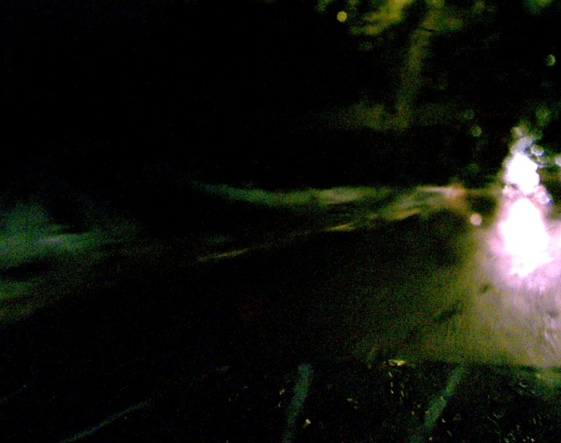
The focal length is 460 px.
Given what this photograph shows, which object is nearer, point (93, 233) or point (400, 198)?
point (93, 233)

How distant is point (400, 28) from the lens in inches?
405

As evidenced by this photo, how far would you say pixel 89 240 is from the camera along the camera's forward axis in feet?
26.1

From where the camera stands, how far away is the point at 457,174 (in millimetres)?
14000

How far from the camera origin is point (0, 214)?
9.83 metres

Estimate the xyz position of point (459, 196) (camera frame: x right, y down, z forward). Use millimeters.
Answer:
(3835, -524, 9689)

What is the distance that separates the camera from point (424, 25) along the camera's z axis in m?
12.0

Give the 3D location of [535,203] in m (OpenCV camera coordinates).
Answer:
(5.62, -0.38, 9.95)

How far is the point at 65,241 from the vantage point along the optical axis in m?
8.14

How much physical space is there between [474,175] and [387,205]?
601 cm

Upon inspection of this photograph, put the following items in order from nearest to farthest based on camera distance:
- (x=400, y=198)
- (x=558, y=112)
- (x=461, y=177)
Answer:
(x=400, y=198)
(x=461, y=177)
(x=558, y=112)

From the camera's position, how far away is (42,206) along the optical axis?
11.8 meters

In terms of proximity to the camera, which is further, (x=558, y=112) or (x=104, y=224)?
(x=558, y=112)

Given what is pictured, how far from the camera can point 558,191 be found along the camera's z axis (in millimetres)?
10428

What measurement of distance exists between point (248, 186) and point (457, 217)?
624cm

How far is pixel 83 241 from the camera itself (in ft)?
26.3

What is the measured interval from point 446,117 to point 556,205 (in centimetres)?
454

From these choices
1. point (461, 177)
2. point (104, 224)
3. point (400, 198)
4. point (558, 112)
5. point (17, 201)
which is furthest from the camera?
point (558, 112)

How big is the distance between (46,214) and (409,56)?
9623mm

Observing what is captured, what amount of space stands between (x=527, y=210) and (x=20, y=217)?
10048 mm

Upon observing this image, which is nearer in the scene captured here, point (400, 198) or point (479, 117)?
point (400, 198)

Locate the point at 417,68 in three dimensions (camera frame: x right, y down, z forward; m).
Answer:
(3.79, -4.14, 11.96)

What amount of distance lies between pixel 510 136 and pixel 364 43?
270 inches
